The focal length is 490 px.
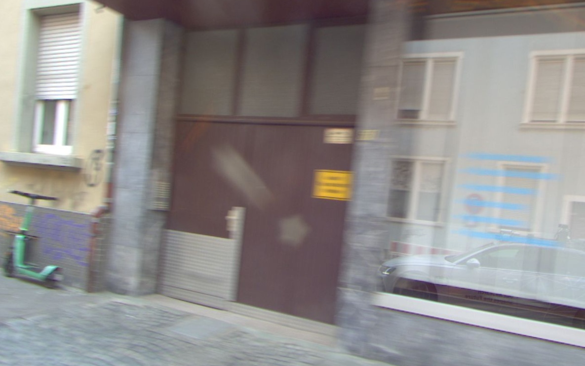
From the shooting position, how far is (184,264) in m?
6.38

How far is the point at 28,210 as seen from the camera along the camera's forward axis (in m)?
7.06

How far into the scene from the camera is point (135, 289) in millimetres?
6326

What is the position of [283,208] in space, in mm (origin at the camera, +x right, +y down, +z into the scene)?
(-94, 291, 5663)

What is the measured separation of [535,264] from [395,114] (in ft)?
6.51

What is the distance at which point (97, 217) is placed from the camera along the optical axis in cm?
652

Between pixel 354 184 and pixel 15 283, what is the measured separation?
15.8 feet

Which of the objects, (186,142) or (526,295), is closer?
(526,295)

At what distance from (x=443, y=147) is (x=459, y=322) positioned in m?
1.74

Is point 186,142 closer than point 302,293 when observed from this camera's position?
No

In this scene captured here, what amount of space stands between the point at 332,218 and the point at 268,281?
3.57ft

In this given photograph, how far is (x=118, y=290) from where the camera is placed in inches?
256

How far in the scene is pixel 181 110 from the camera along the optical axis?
683 cm

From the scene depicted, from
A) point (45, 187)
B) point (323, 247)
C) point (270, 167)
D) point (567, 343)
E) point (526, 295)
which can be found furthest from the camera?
point (45, 187)

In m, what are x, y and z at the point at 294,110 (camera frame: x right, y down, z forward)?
(0.04, -0.78, 5.67)

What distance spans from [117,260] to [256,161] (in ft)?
7.50

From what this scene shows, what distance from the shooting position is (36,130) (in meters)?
8.19

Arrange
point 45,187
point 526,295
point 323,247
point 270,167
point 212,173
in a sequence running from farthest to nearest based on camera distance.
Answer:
point 45,187 → point 212,173 → point 270,167 → point 323,247 → point 526,295

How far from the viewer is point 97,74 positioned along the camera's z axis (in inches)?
279

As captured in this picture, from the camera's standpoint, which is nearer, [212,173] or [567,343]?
[567,343]

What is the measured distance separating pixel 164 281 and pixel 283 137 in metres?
2.50

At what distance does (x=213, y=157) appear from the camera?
628 cm

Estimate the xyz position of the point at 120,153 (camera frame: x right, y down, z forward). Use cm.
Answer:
(-220, -34, 667)
